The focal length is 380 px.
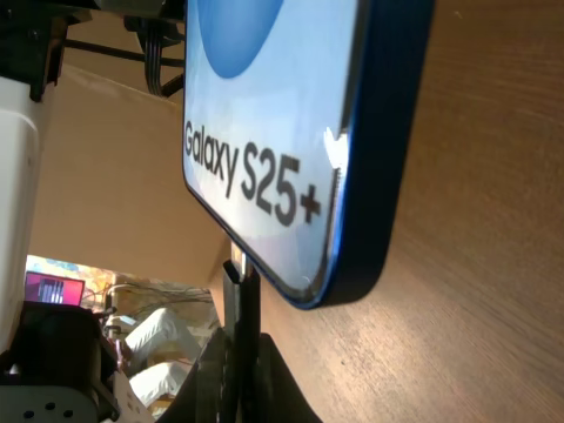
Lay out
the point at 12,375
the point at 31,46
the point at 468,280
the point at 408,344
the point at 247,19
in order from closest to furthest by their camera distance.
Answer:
the point at 247,19 → the point at 31,46 → the point at 12,375 → the point at 468,280 → the point at 408,344

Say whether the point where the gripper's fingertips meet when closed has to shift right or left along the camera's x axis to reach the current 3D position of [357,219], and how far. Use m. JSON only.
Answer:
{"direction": "right", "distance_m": 0.018}

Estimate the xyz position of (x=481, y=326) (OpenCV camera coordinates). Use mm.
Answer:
(168, 97, 338)

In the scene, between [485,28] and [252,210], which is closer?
[252,210]

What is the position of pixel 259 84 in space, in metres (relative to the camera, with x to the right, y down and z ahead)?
(-0.004, -0.021, 0.062)

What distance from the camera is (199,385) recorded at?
0.209 feet

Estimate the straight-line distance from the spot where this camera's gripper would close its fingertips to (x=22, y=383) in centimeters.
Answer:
22.4

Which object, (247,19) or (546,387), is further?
(546,387)

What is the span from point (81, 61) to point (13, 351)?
572 millimetres

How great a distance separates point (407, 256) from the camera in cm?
42.5

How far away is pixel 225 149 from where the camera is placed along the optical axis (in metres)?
0.08

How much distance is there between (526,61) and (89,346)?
448mm

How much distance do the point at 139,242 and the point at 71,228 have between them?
137mm

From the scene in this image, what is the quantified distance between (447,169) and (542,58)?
12.1 centimetres

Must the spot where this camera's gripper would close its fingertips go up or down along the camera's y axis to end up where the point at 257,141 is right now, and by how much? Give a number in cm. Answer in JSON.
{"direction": "up", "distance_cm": 4.6}

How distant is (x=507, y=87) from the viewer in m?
0.37

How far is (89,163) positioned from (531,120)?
0.68m

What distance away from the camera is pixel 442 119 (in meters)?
0.43

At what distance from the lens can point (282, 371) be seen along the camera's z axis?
7.1 cm

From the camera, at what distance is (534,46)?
0.36 metres

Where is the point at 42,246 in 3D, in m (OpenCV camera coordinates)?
(-0.472, 0.069, 0.710)

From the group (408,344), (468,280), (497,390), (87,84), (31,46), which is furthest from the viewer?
(87,84)

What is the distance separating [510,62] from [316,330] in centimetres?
37.6

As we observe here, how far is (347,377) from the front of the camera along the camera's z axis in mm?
455

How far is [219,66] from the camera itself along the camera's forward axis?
0.08 metres

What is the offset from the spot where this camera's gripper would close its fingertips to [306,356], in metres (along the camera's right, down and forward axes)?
(0.041, 0.166, 0.437)

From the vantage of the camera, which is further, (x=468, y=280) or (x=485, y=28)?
(x=485, y=28)
